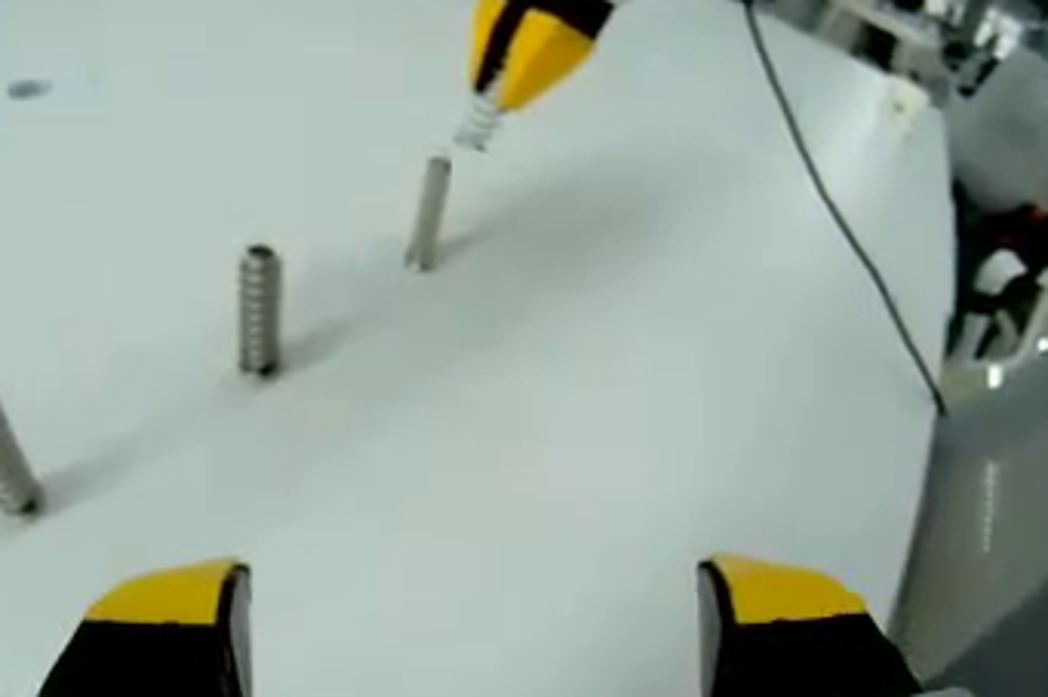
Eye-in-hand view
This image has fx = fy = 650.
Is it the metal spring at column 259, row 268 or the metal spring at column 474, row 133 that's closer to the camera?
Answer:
metal spring at column 259, row 268
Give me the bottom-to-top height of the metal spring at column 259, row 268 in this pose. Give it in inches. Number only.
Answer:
2.2
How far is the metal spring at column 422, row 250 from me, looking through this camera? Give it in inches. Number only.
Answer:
12.5
